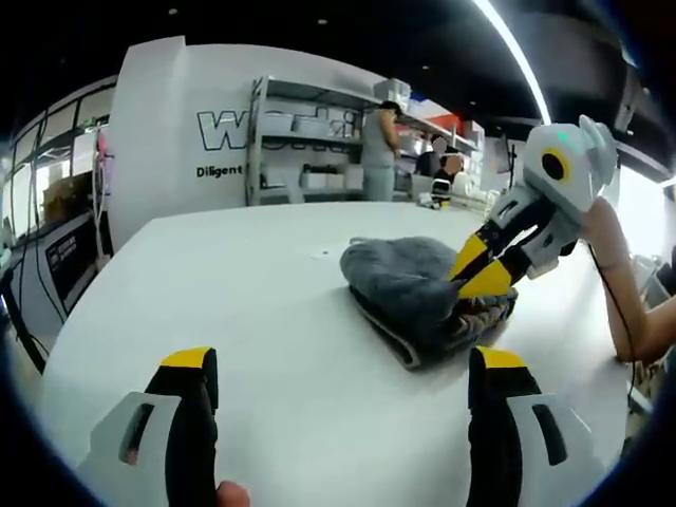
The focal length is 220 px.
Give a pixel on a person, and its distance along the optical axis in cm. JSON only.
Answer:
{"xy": [378, 148], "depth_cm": 188.8}

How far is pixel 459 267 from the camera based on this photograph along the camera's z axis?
0.168 meters

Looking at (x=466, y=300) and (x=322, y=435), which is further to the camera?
(x=466, y=300)

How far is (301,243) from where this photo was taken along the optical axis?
0.473 metres

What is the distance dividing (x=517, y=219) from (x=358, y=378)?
0.194 meters

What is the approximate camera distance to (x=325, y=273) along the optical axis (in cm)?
34.7

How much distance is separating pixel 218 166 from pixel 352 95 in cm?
168.1

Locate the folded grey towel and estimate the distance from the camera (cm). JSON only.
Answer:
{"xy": [407, 280], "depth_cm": 19.9}

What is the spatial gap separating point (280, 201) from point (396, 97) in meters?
1.995

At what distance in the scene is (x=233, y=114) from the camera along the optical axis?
75.78 inches

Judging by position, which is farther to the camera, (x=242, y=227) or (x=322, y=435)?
(x=242, y=227)

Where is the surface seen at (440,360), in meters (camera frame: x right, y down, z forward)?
(0.093, 0.100, 0.180)

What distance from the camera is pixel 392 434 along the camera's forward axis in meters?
0.113

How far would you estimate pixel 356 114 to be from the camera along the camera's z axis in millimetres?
2730

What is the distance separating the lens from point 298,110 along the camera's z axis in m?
2.307

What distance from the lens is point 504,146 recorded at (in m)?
1.535

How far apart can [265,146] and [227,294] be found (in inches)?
97.98

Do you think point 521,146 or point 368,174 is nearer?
point 368,174

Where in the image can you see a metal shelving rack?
(306,137)

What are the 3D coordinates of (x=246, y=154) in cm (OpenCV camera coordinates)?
(-106.8, -111.5, 218.1)
